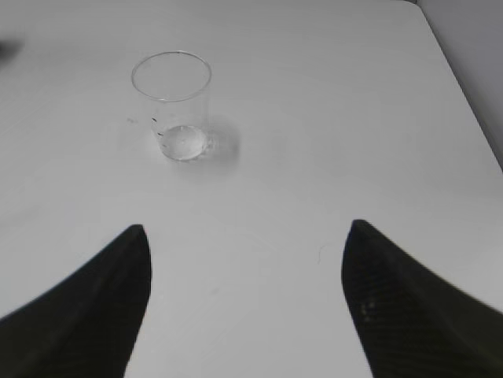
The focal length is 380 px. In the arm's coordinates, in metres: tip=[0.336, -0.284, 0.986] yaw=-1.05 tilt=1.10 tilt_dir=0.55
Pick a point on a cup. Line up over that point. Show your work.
Cup: pixel (177, 105)
Where the gripper would land: below the picture
Error right in the picture: about -0.064 m
Error up in the picture: about 0.199 m
Picture right, in the arm's axes = (cos(yaw), sin(yaw)) = (cos(-1.05), sin(-1.05)) = (0.498, -0.867)
Picture up, in the arm's axes = (-sin(yaw), cos(yaw)) = (0.867, 0.498)
Move = error right * picture right + error up * picture up = -0.064 * (0.498, -0.867) + 0.199 * (0.867, 0.498) = (0.141, 0.155) m
Goal = tip + move = (0.336, -0.284) + (0.141, 0.155) = (0.477, -0.129) m
Length of the move = sqrt(0.141^2 + 0.155^2) = 0.210 m
Lined up to begin with (within 0.02 m)? 0.210 >= 0.02, so no
